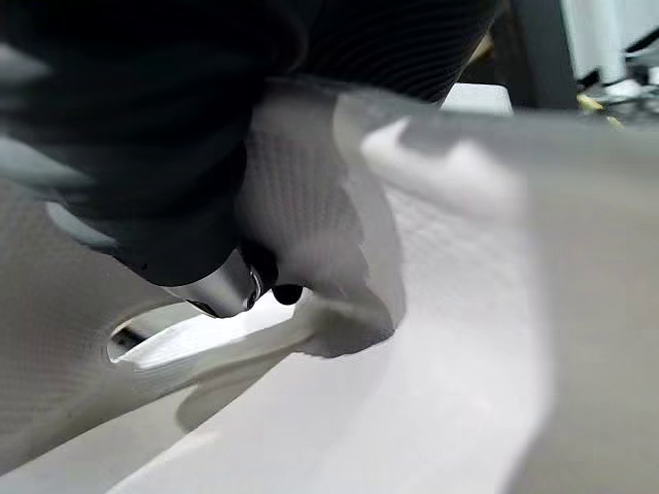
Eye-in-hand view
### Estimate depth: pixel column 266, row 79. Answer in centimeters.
I'd say 6.1cm.

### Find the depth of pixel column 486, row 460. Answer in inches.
That's 2.9in.

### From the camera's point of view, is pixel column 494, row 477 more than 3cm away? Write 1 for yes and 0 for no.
1

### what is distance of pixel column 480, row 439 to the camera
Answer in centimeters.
Roughly 7.6cm.

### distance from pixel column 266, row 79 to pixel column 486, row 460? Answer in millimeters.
Estimated: 92mm.

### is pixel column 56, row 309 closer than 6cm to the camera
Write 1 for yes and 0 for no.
0

